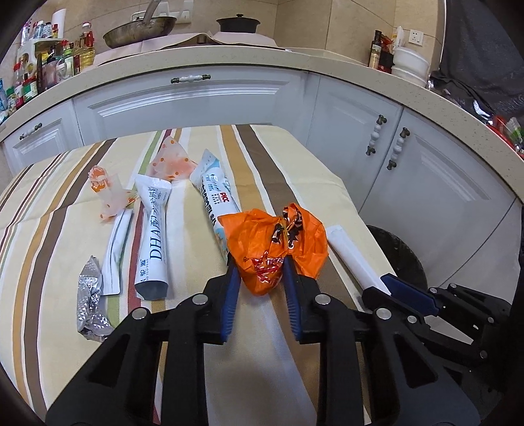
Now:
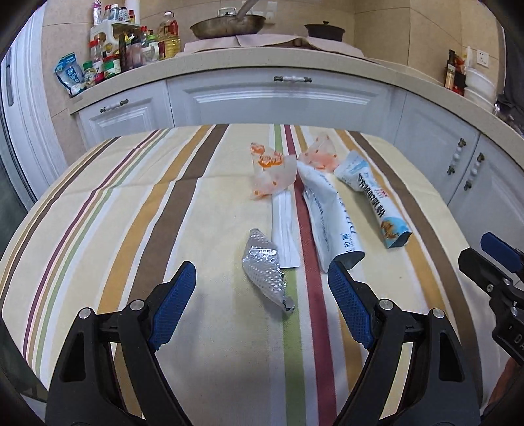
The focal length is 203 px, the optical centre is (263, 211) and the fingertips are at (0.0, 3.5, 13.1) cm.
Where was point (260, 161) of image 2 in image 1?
[92, 186]
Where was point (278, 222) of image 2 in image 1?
[108, 247]
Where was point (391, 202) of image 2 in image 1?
[231, 207]
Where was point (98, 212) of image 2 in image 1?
[8, 250]
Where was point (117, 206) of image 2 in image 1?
[18, 242]
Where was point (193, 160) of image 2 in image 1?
[73, 186]
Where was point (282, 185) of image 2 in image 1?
[119, 205]
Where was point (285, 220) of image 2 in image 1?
[112, 243]
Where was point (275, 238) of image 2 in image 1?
[104, 264]
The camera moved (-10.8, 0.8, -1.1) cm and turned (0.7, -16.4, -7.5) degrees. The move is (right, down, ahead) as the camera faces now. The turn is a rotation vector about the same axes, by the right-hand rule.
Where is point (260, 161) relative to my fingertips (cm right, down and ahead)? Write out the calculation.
In image 1: (92, 186)
Lens distortion: too large to triangulate
Depth by eye ≈ 19.0 cm
Right of the camera = (x - centre x) * depth / focal length = (260 - 263) * 19.0 / 203 = -0.3 cm
Down from the camera = (y - centre y) * depth / focal length = (161 - 211) * 19.0 / 203 = -4.7 cm
Offset = (right, down, depth) - fingertips = (-0.3, -4.7, 19.0) - (0.0, 3.5, 13.1) = (-0.3, -8.2, 5.9) cm
Between the fingers? no
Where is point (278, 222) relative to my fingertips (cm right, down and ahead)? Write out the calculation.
In image 1: (108, 247)
Lens distortion: too large to triangulate
Depth by eye ≈ 17.9 cm
Right of the camera = (x - centre x) * depth / focal length = (278 - 263) * 17.9 / 203 = 1.3 cm
Down from the camera = (y - centre y) * depth / focal length = (222 - 211) * 17.9 / 203 = 1.0 cm
Offset = (right, down, depth) - fingertips = (1.3, 1.0, 17.9) - (0.0, 3.5, 13.1) = (1.3, -2.5, 4.8) cm
Between the fingers? no
